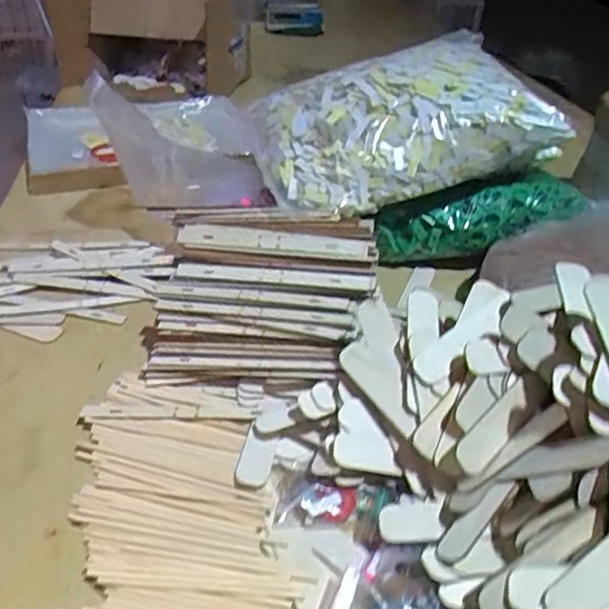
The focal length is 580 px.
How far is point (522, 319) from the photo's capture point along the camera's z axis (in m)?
0.443

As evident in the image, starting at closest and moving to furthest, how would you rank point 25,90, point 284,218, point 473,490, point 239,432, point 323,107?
point 473,490
point 239,432
point 284,218
point 323,107
point 25,90

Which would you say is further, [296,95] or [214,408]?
[296,95]

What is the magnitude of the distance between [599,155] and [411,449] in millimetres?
629

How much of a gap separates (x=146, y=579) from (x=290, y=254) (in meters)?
0.323

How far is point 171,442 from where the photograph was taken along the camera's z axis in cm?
51.0

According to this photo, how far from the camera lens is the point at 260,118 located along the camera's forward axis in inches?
31.08

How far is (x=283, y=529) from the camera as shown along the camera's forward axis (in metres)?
0.460

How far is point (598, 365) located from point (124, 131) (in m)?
0.603

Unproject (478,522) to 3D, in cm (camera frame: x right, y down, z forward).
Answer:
(12.4, 15.5, 41.1)

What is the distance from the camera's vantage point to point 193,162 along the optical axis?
2.552 feet

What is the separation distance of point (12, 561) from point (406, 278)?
0.542 meters

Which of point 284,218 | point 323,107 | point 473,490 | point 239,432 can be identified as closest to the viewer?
point 473,490

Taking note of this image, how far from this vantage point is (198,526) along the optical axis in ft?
1.498

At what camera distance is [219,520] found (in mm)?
460

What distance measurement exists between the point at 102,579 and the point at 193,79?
1146mm

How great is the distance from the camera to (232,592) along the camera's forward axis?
0.417 m

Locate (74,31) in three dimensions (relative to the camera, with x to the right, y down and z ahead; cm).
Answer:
(-51.4, -60.9, 129.4)

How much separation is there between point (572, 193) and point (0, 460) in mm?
679

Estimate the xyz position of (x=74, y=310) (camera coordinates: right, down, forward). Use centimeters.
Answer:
(-26.2, 0.7, 66.1)

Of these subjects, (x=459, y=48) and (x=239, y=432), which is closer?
(x=239, y=432)

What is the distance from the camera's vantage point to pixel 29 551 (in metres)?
0.443

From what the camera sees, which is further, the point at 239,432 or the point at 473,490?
the point at 239,432
